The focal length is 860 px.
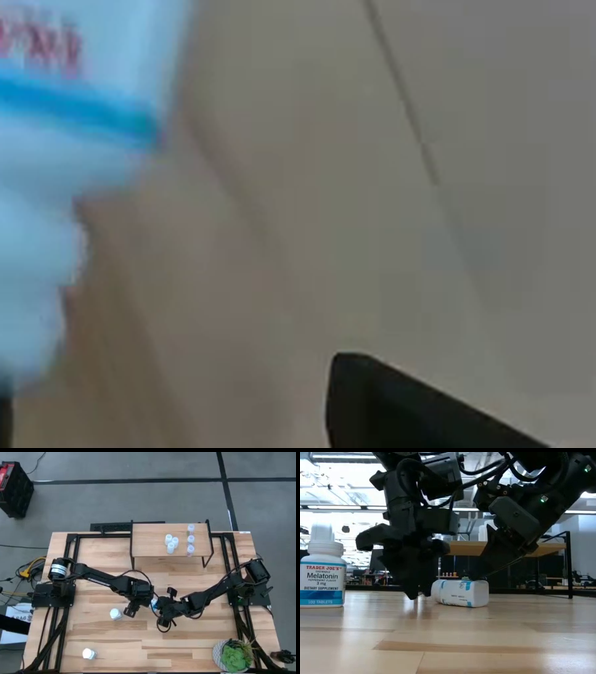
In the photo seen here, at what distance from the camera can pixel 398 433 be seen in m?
0.090

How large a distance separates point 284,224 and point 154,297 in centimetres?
2.0

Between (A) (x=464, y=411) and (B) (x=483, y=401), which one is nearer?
(A) (x=464, y=411)

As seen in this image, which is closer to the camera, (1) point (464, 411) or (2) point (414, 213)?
(1) point (464, 411)

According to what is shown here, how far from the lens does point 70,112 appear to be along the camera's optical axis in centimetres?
7.6

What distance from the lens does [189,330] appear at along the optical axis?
0.117 metres

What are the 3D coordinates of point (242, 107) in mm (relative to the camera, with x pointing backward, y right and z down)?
(-116, -8, -15)

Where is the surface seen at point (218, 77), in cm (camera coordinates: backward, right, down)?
(-11.5, -1.1, -1.9)

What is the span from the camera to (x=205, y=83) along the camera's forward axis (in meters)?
0.114

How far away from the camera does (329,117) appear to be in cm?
11.8

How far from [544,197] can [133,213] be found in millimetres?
54

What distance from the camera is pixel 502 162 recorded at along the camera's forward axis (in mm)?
122

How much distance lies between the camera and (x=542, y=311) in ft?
0.410

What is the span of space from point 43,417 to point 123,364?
1.4 centimetres

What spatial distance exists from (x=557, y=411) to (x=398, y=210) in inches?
1.39

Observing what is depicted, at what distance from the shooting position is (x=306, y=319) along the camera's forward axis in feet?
0.392

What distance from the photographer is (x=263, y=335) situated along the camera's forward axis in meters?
0.119

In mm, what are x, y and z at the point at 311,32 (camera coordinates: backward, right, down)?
(-116, 1, -25)

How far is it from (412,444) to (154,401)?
0.138 feet

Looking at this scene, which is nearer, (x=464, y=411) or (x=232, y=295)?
(x=464, y=411)
